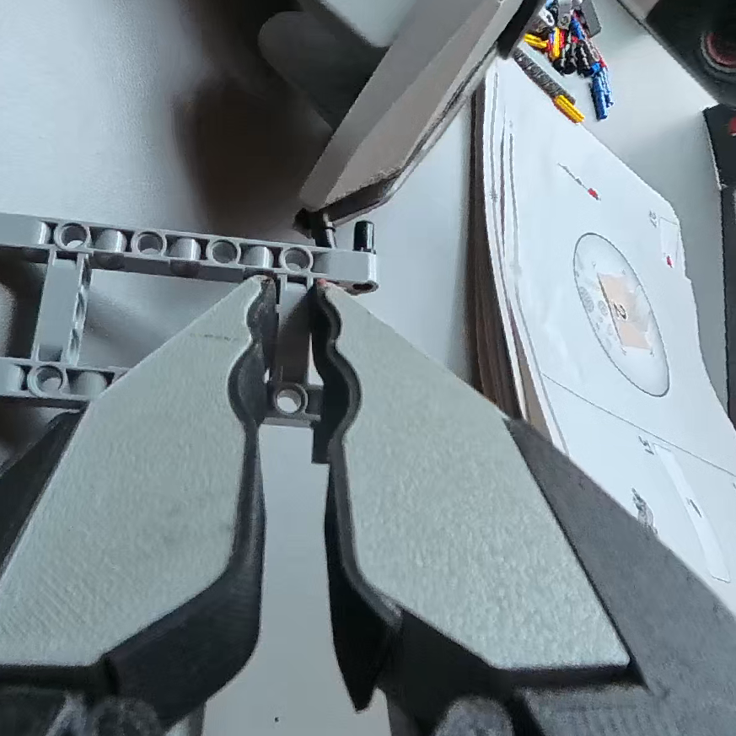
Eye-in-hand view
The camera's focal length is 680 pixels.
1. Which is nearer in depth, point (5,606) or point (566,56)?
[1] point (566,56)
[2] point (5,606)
2
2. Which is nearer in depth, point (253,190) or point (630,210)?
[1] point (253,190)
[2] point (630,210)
1
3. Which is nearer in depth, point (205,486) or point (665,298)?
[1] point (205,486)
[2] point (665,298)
1
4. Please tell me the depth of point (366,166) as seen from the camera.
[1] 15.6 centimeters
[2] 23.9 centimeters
1
